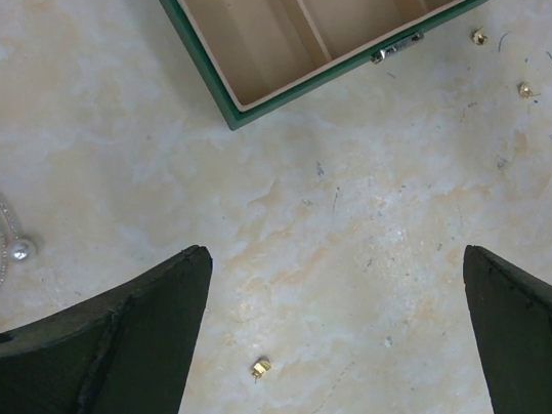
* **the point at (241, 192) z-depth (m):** 0.318
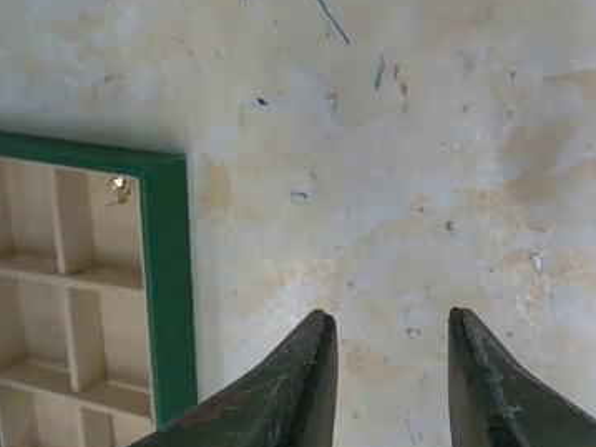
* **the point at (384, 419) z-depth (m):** 0.262
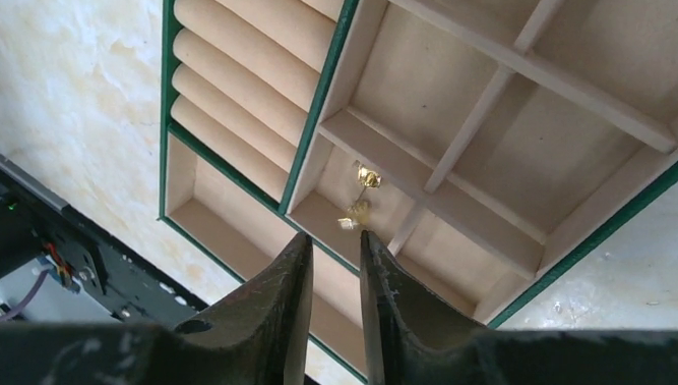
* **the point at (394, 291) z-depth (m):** 0.093
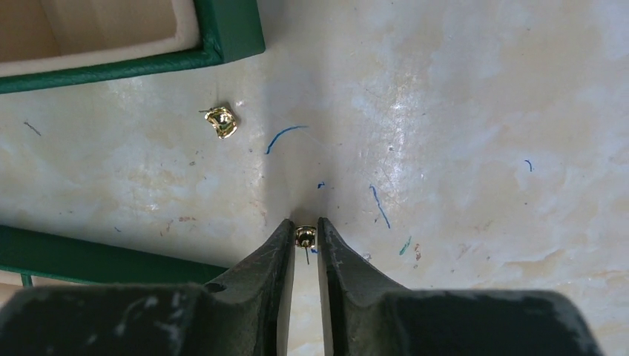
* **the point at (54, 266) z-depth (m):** 0.138
